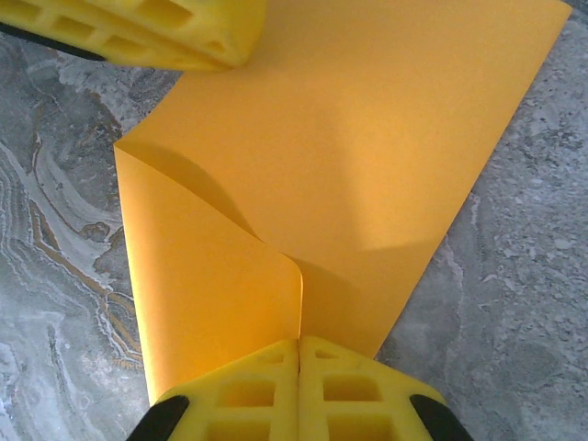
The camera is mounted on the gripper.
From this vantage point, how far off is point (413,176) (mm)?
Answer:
101 mm
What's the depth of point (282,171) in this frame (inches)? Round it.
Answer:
4 in
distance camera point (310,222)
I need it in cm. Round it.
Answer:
10 cm
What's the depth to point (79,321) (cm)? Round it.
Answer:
11 cm
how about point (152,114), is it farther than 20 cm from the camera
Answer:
no
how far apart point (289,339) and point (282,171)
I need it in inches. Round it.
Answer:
2 in
